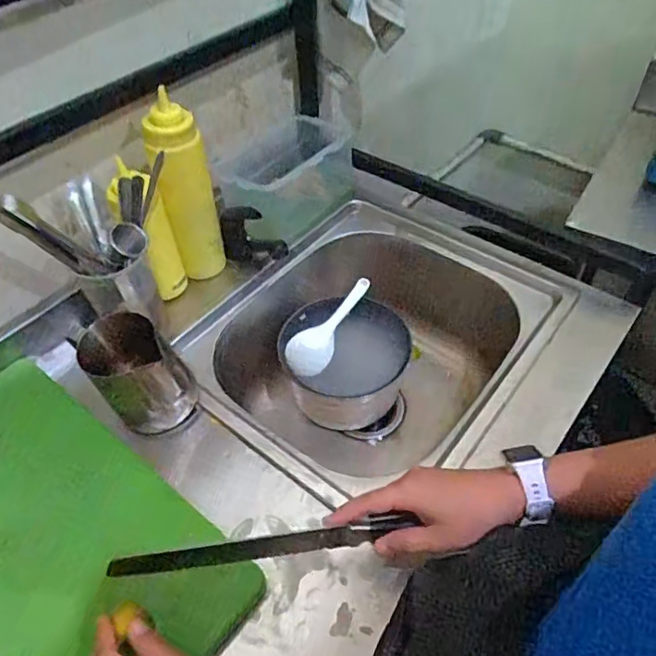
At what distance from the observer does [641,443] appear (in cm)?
39.9

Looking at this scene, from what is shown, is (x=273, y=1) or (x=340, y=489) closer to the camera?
(x=340, y=489)

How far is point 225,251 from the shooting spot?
735 millimetres

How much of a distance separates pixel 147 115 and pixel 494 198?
3.417ft

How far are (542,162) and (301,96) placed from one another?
2.269ft

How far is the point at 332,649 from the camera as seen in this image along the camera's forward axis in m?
0.440

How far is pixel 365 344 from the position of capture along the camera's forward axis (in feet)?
2.397

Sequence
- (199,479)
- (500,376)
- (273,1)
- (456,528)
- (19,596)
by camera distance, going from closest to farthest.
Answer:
(456,528), (19,596), (199,479), (500,376), (273,1)

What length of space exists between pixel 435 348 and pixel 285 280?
0.811 feet

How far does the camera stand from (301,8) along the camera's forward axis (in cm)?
75.1

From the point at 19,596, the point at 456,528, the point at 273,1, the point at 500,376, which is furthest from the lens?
the point at 273,1

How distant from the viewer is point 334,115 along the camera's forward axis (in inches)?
35.46

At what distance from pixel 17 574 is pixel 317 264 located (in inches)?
19.96

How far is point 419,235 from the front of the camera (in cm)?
77.3

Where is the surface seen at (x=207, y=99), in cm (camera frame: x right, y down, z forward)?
(-16.0, -30.3, 72.4)

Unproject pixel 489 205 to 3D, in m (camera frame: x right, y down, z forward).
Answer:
(0.213, -0.162, 0.723)

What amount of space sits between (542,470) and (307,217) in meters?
0.488

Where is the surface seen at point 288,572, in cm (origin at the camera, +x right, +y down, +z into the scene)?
(-3.4, 21.2, 47.4)

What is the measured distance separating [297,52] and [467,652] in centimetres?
76.8

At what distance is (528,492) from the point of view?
1.306ft

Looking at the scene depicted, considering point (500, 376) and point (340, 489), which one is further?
point (500, 376)

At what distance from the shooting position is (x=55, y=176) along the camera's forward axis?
0.616 metres

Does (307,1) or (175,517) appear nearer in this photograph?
(175,517)
